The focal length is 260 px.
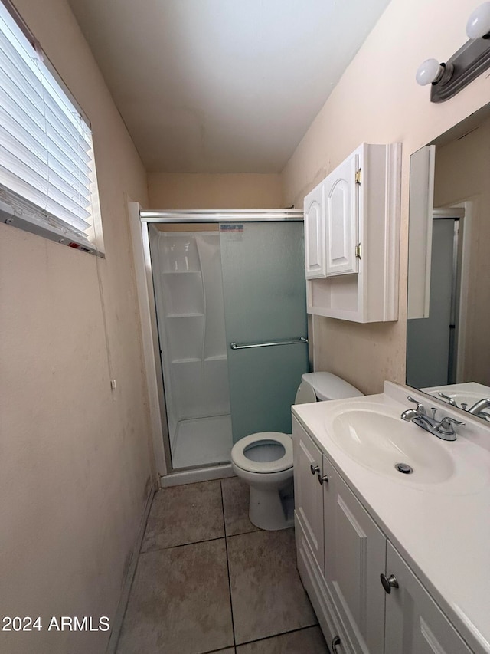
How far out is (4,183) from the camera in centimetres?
62

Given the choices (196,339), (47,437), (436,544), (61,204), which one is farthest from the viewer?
(196,339)

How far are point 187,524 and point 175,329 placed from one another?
164 centimetres

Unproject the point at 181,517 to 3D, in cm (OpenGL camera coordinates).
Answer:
(-40, -118, -159)

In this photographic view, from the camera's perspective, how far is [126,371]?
142 centimetres

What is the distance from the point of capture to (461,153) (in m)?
0.82

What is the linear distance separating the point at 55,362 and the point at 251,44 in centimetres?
155

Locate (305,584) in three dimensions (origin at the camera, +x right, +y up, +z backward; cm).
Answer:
(27, -113, -112)

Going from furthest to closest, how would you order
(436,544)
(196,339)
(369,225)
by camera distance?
(196,339) → (369,225) → (436,544)

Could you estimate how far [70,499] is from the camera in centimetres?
78

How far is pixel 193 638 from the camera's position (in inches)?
40.3

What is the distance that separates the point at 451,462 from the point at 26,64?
167 cm

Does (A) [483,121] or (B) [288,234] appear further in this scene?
(B) [288,234]

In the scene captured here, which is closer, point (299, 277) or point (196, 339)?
point (299, 277)

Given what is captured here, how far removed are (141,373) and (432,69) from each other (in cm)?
193

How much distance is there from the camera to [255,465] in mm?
1449

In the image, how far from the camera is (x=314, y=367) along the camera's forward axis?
78.3 inches

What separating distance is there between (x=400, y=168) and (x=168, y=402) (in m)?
2.10

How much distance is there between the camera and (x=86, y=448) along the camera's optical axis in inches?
35.4

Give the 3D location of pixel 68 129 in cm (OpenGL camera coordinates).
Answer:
(-63, 71, -91)

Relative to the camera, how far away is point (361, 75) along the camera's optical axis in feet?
3.91

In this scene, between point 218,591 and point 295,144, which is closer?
point 218,591

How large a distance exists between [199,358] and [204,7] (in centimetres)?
233
